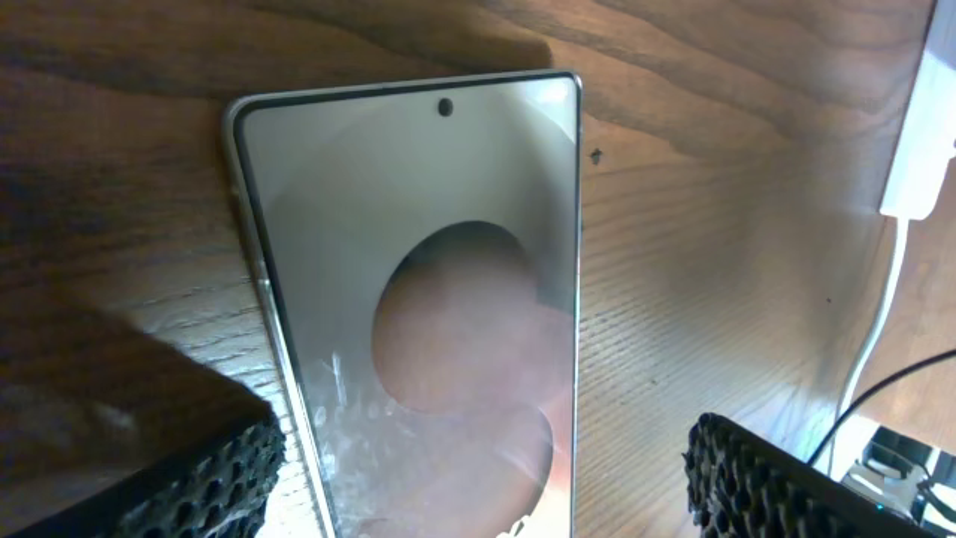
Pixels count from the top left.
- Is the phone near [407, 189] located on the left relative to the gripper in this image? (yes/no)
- Yes
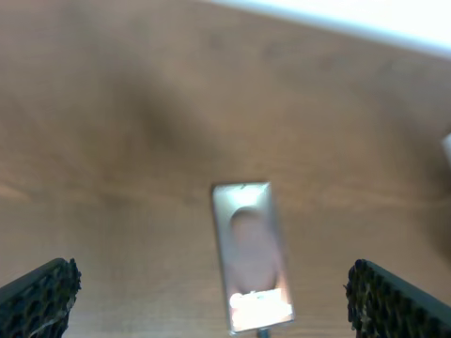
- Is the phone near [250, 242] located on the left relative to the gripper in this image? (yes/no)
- No
